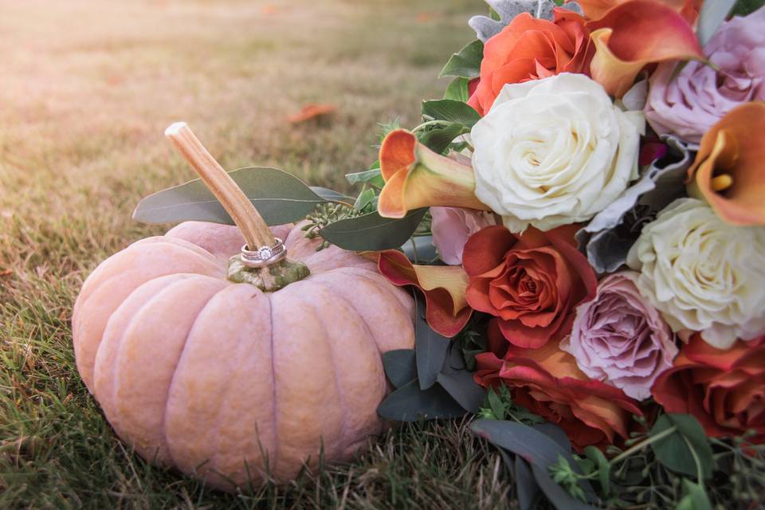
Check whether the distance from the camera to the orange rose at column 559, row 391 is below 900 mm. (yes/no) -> Yes.
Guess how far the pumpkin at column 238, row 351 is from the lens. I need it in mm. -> Its depth is about 373 mm.
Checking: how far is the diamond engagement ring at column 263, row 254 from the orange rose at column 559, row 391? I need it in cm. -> ~13.8 cm
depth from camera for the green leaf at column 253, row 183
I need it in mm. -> Looks like 441 mm.
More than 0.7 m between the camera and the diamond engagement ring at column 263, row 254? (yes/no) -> No.
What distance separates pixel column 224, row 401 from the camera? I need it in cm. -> Its depth is about 37.1 cm.
